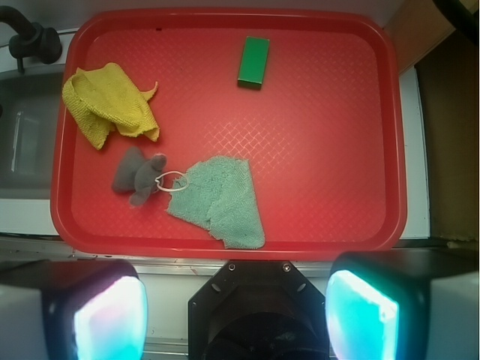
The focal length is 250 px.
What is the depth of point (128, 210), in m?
0.290
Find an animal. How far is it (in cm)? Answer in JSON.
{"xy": [136, 175], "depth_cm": 25.2}
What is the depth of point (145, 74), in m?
0.305
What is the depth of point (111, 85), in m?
0.288
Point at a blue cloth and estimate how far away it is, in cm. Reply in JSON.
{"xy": [221, 198], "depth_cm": 28.1}
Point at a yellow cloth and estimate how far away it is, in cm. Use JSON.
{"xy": [109, 105], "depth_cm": 26.5}
